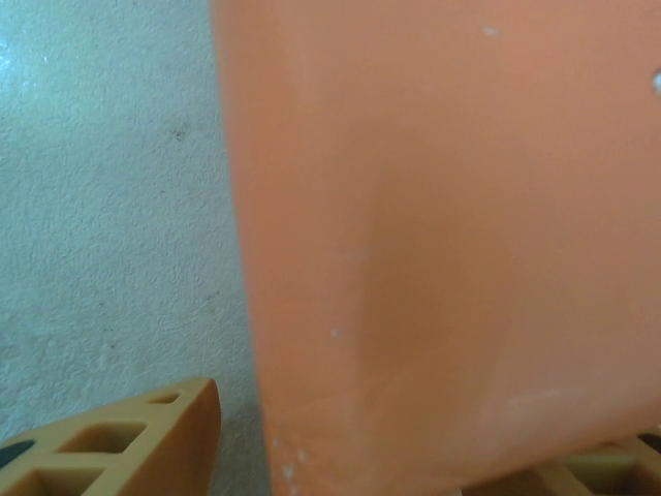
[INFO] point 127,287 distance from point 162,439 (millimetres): 49
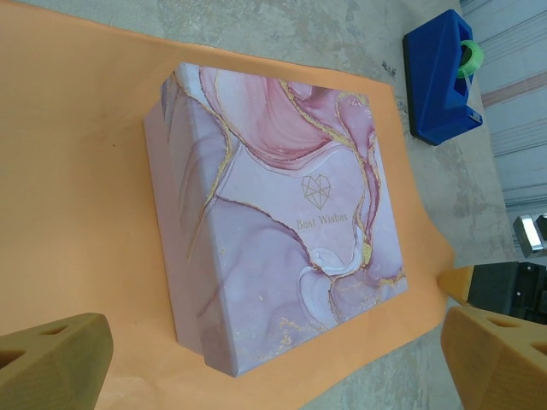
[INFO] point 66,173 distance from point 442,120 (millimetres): 398
